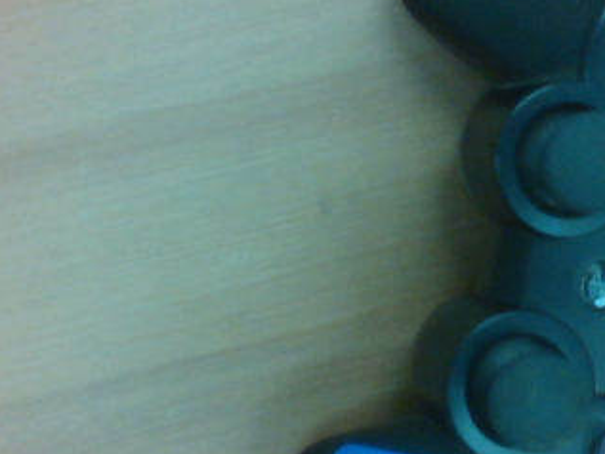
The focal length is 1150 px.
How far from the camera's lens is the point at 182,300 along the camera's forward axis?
249 millimetres

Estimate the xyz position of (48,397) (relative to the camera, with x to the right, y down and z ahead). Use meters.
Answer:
(-0.054, 0.037, 0.249)

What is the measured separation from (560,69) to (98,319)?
11.0 cm

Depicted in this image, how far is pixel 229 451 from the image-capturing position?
0.251 m

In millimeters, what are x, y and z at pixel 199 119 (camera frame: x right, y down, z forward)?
(-22, -23, 248)

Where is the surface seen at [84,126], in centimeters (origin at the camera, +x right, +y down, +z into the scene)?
(-4.6, -2.1, 24.7)

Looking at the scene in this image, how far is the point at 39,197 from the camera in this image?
0.247 metres

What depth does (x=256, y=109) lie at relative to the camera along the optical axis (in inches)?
9.78

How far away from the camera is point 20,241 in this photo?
24.7cm

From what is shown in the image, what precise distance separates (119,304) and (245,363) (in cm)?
3.0

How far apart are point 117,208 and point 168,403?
43 mm

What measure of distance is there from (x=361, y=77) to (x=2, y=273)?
88 mm

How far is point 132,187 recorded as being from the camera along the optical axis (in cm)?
24.8

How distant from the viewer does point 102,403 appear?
24.9 centimetres

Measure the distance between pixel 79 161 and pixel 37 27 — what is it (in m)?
0.030

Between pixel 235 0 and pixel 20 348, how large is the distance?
0.287 feet

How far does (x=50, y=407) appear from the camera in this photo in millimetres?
249

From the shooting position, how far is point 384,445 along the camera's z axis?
0.735ft
